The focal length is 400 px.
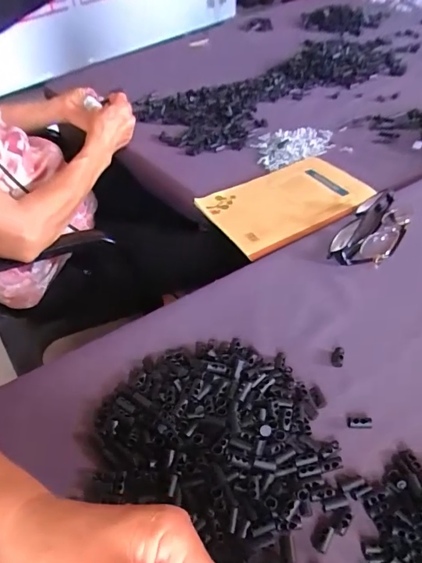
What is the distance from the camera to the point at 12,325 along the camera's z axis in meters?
0.76

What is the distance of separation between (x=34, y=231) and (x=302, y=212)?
0.36 m

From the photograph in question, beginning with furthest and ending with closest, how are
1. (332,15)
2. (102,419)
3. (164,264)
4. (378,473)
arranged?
(332,15), (164,264), (102,419), (378,473)

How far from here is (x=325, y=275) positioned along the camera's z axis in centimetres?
45.9

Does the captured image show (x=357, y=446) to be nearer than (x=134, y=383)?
Yes

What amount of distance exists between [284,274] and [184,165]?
358 millimetres

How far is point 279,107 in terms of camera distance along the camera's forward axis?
90.3 cm

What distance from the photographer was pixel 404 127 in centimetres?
75.2

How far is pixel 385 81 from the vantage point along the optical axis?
0.91 m

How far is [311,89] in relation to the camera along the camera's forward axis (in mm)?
907

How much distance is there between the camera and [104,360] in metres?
0.39

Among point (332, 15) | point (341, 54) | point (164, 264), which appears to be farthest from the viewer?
point (332, 15)

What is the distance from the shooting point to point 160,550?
177 millimetres

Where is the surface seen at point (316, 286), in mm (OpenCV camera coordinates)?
(112, 11, 444)

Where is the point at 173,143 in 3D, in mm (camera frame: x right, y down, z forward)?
(-68, -227, 762)

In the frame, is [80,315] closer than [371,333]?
No

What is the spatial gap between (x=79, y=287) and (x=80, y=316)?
0.195 ft

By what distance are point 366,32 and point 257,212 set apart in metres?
0.86

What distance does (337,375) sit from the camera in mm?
366

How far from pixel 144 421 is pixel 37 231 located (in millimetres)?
358

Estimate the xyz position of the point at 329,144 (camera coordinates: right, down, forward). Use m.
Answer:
(0.192, -0.213, 0.734)

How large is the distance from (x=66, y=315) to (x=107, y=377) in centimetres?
42.1

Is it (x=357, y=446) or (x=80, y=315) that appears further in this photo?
(x=80, y=315)
